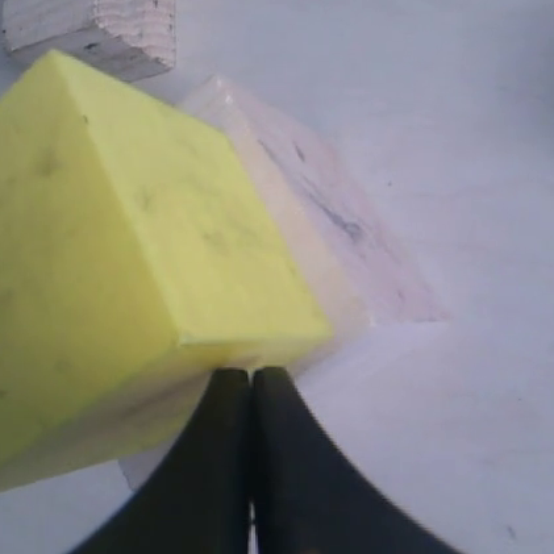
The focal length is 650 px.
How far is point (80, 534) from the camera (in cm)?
27.9
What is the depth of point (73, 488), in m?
0.283
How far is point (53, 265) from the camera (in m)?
0.112
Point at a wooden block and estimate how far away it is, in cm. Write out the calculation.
Position in the image: (96, 4)
Edge pixels: (3, 13), (174, 13)
Apparent size = 174 − 3 = 171 px
Actual size ≈ 6.9 cm
Depth = focal length × actual size / apparent size = 650 × 6.9 / 171 = 26.2 cm
